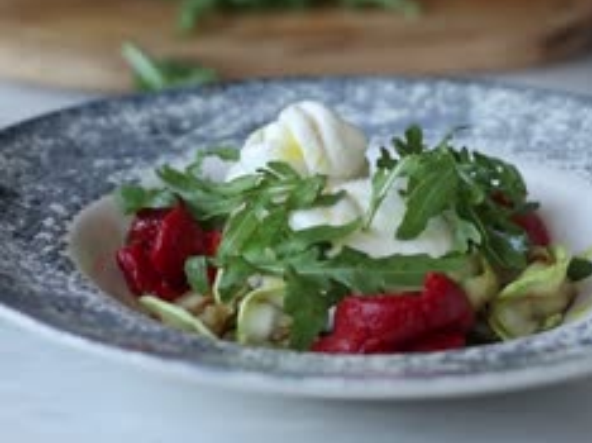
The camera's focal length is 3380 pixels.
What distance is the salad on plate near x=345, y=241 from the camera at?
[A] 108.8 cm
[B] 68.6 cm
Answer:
A
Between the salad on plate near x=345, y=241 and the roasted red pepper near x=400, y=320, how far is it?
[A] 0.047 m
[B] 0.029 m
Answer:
A
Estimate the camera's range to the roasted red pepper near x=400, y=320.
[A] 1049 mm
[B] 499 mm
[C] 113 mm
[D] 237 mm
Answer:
A
